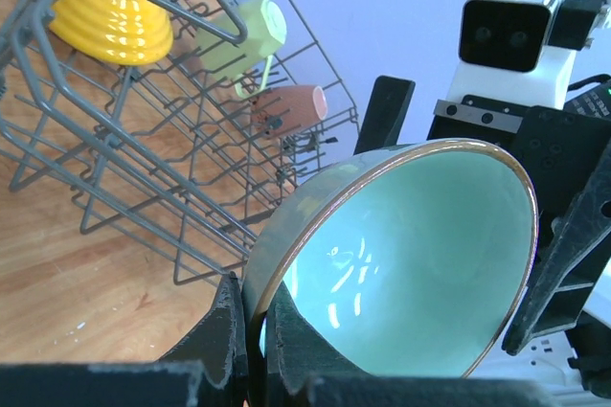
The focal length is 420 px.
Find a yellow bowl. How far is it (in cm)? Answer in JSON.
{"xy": [117, 29], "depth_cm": 36.7}
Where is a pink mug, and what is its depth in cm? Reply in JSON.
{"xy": [288, 107], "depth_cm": 61.7}
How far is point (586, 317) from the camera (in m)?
0.470
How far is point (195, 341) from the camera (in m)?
0.086
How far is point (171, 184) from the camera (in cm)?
49.2
